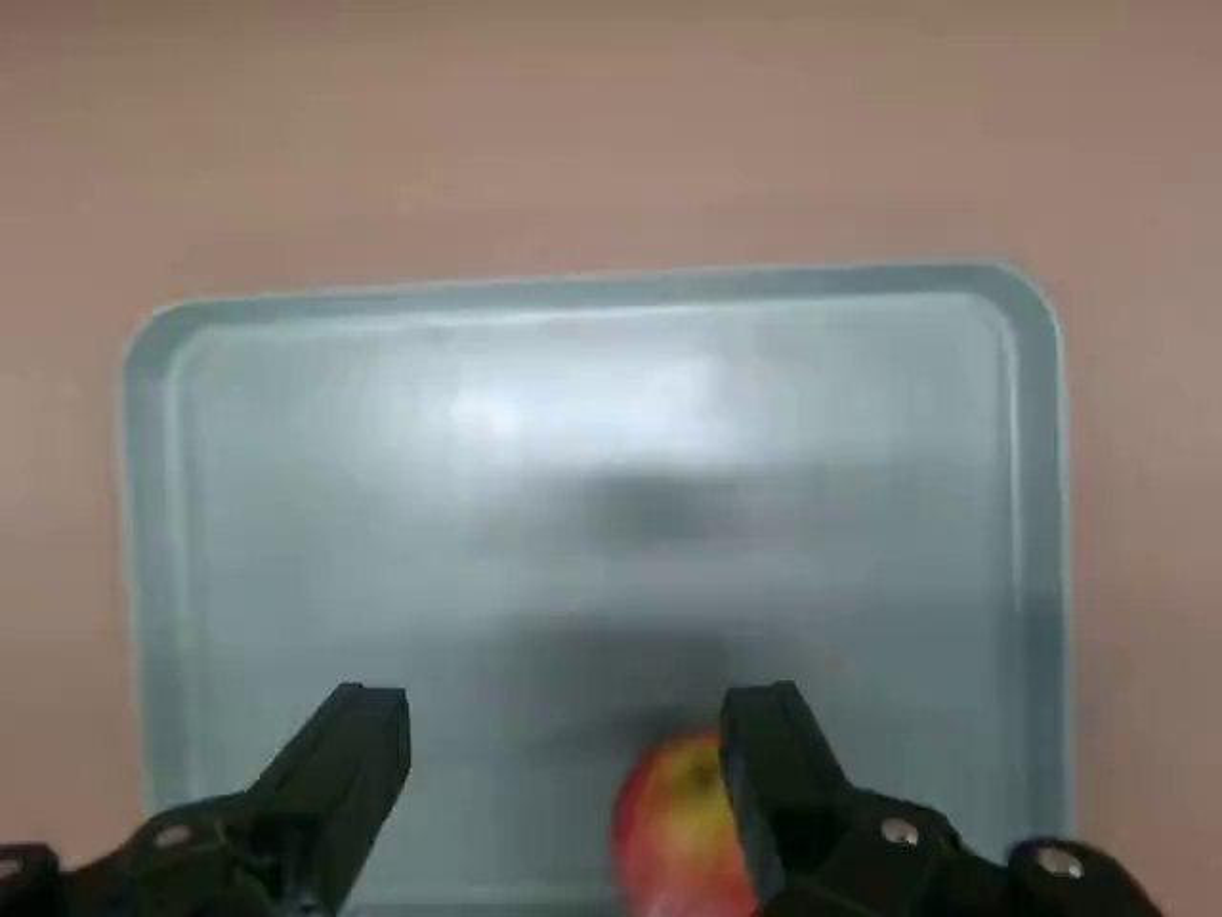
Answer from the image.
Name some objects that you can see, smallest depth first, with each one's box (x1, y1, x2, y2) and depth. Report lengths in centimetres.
1. red yellow apple: [613, 732, 756, 917], 23.6 cm
2. gray metal tray: [122, 266, 1073, 911], 28.6 cm

